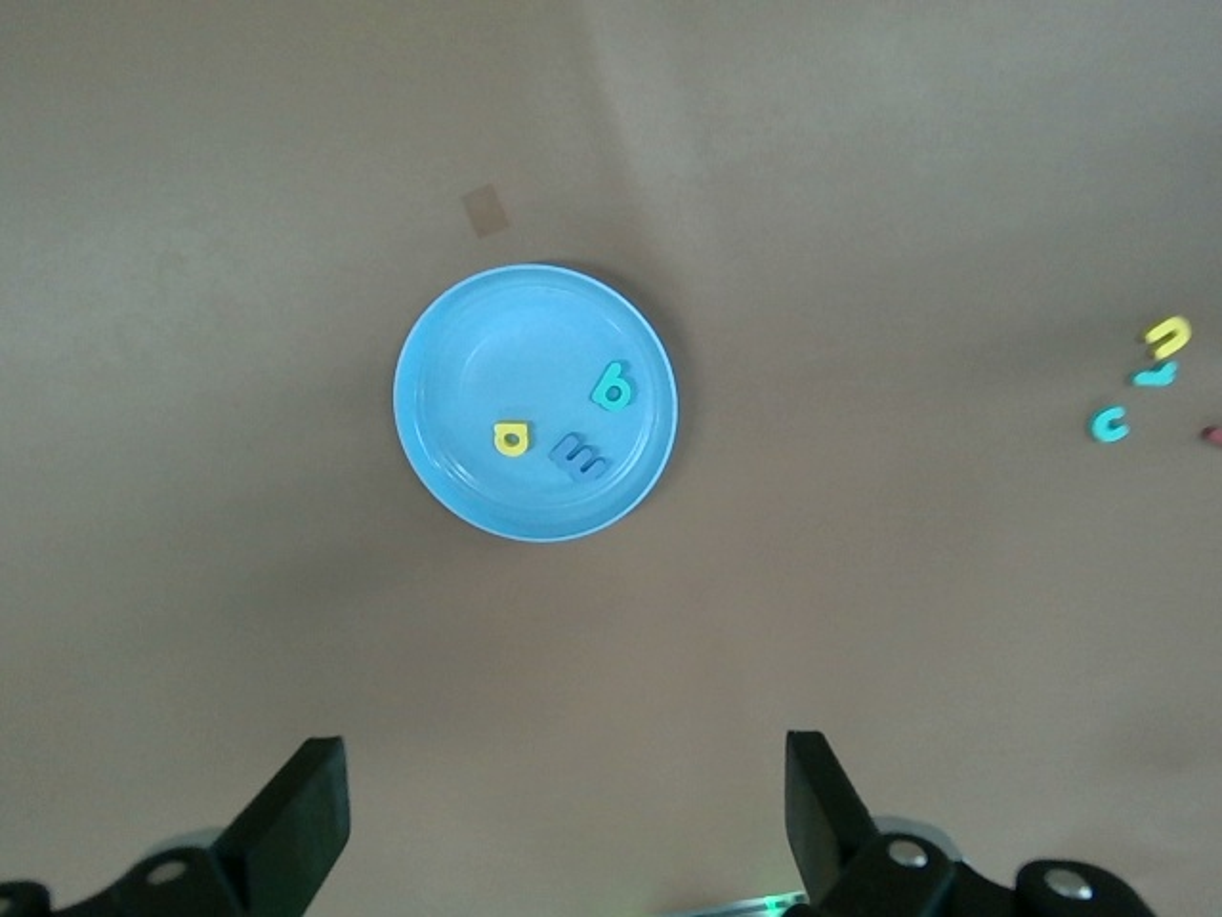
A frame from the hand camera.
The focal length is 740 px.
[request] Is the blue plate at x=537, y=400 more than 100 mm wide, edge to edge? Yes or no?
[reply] yes
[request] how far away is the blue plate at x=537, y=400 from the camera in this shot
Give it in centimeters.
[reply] 53.2 cm
